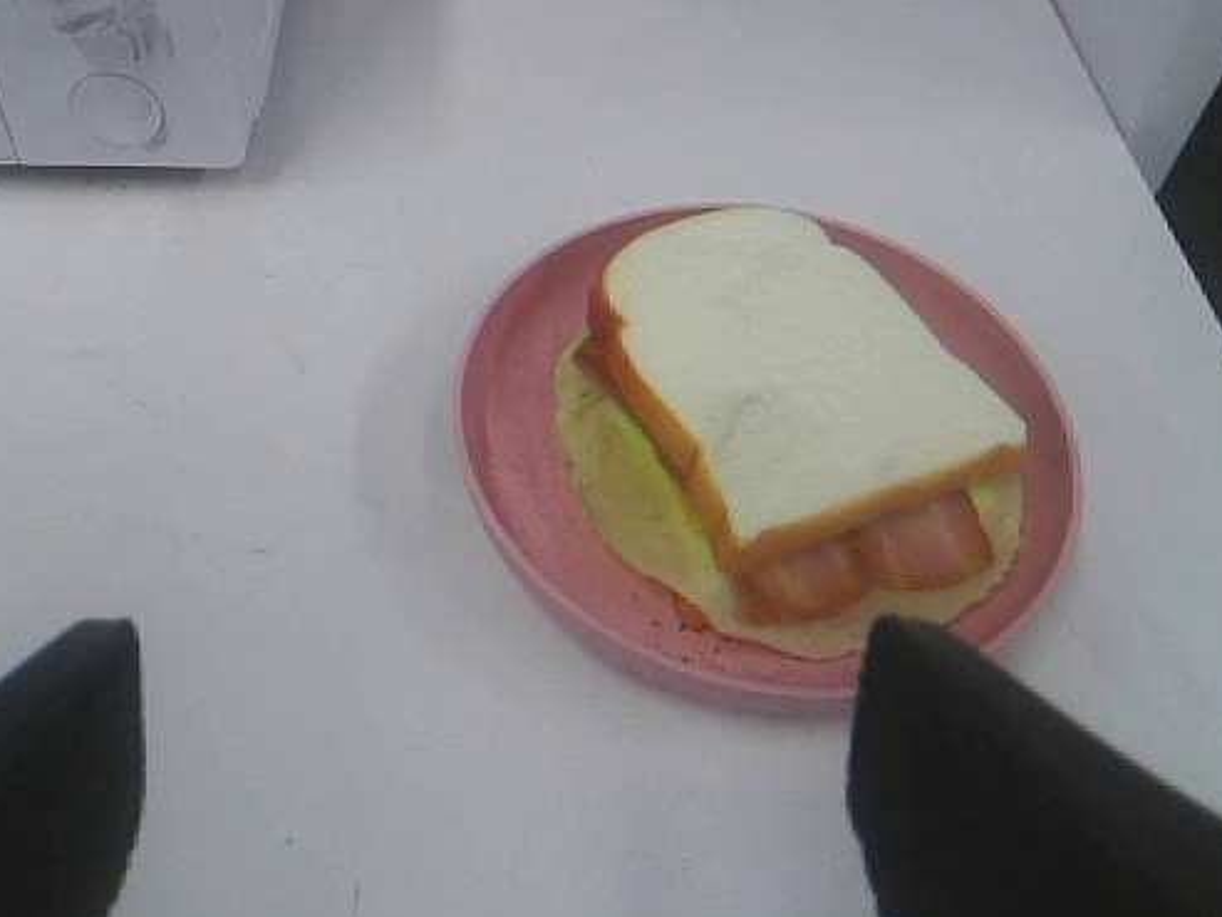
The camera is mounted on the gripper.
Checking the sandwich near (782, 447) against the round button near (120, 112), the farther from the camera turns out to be the round button.
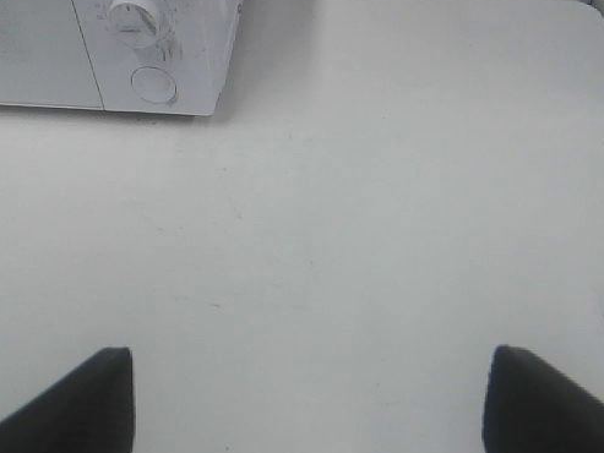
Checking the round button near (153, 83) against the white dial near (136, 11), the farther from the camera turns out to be the round button.
